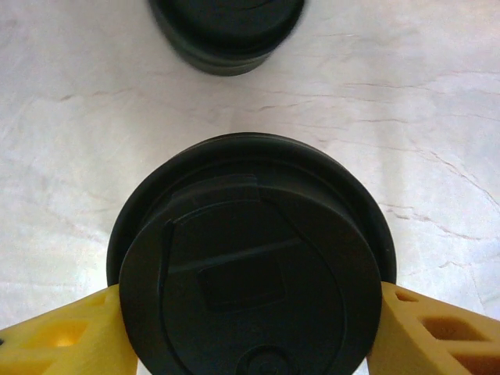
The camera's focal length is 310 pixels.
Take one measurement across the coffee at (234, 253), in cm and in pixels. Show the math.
Actual size ≈ 8.5 cm
Edge pixels: (108, 253), (394, 253)
Size in the image = 394 − 108 = 286 px
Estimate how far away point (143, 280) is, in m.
0.08
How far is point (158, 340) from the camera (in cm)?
8.1
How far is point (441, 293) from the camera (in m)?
0.27
